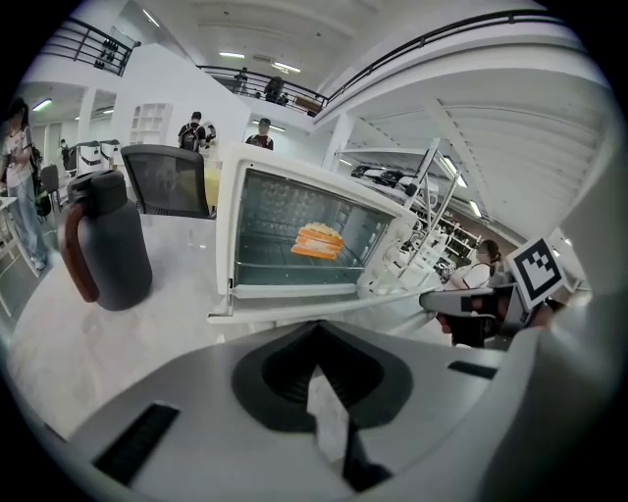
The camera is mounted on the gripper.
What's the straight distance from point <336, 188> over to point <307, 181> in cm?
4.7 cm
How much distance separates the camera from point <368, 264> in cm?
37.4 cm
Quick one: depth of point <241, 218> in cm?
22.0 cm
